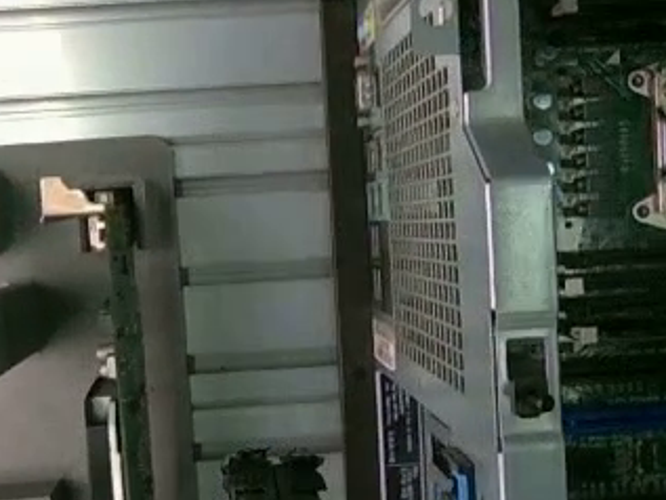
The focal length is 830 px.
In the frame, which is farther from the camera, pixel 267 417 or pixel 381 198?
pixel 267 417

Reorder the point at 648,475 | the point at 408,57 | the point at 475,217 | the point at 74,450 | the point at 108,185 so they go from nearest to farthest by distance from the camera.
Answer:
the point at 475,217 → the point at 408,57 → the point at 108,185 → the point at 74,450 → the point at 648,475

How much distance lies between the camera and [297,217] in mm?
369

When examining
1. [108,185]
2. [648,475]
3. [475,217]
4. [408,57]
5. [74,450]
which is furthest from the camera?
[648,475]

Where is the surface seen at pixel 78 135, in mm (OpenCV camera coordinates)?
(-113, -51, 355)

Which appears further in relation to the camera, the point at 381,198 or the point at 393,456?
the point at 393,456

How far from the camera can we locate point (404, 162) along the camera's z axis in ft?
0.963

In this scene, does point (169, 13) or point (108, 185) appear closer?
point (108, 185)

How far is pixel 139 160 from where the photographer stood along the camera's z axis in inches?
13.94

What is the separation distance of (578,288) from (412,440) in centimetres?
9.4

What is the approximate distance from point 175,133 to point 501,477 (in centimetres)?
21.5

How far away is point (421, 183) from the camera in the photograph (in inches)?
10.71

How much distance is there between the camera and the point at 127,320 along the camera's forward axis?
295 mm

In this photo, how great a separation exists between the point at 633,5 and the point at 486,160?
19.5 centimetres

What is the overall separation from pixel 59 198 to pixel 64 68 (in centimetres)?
14.1

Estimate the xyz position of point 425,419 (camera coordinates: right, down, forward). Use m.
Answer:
(0.039, 0.073, 0.364)

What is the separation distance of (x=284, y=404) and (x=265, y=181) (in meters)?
0.100

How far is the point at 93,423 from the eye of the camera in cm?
28.4

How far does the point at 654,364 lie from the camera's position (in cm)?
37.3

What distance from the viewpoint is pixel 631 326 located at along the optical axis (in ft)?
1.215

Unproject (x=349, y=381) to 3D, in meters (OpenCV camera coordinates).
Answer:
(0.006, 0.056, 0.360)

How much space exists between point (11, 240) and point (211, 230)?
0.288ft

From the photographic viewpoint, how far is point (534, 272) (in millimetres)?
211
